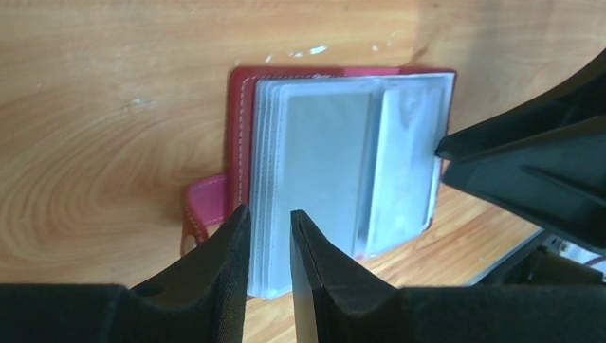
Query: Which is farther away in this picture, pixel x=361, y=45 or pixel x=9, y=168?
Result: Pixel x=361, y=45.
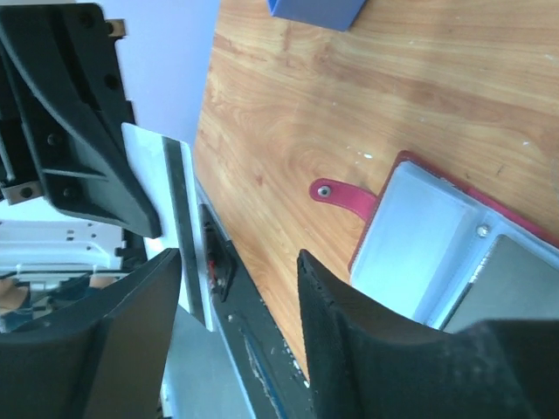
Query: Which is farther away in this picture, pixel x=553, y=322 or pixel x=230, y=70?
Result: Pixel x=230, y=70.
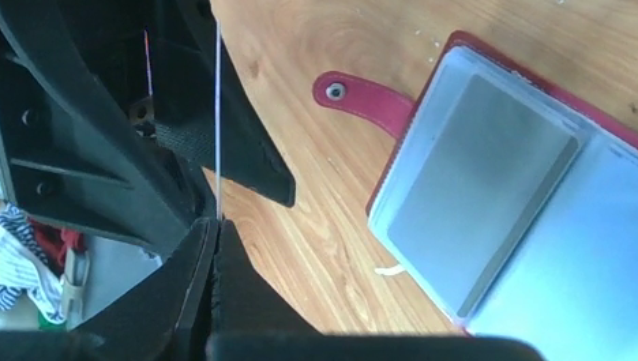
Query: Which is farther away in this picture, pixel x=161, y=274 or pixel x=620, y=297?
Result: Pixel x=620, y=297.
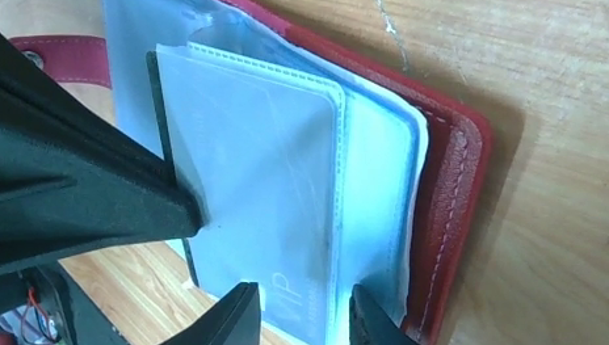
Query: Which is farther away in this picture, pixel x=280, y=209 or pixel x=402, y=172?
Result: Pixel x=280, y=209.
